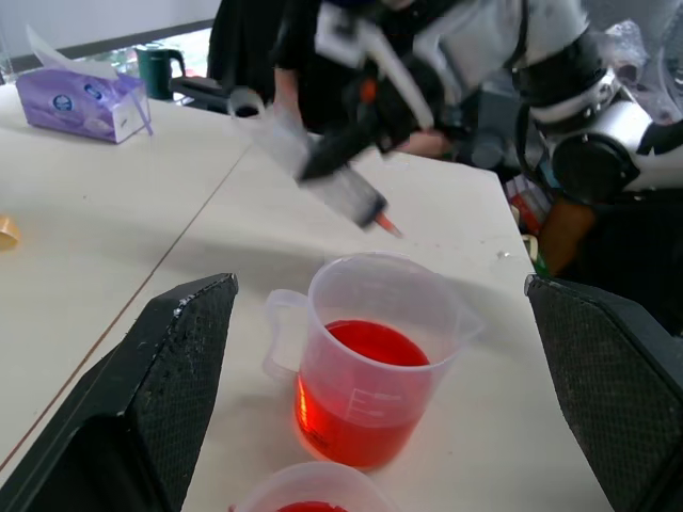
[request] Where along the depth axis is pixel <153, 285>, counting from the camera in metres?
[reply] 0.347
[request] Where along the depth axis is pixel <568, 163>, counting from the camera in metres?
[reply] 0.327
[request] Where along the depth axis is pixel <129, 355>, counting from the camera in metres?
[reply] 0.064
[request] Where along the depth axis is pixel <509, 44>, counting from the camera in metres?
[reply] 0.283
[request] Where along the depth axis is pixel <329, 457>, counting from the camera in metres?
[reply] 0.255
[request] Where along the depth axis is pixel <127, 284>, counting from the camera in metres?
[reply] 0.342
[request] Please estimate how far pixel <509, 44> lies from pixel <307, 337>. Use metres.
[reply] 0.239
[request] Does pixel <307, 337> fall at a range of less than 0.1 m from the camera? True or false?
[reply] False.
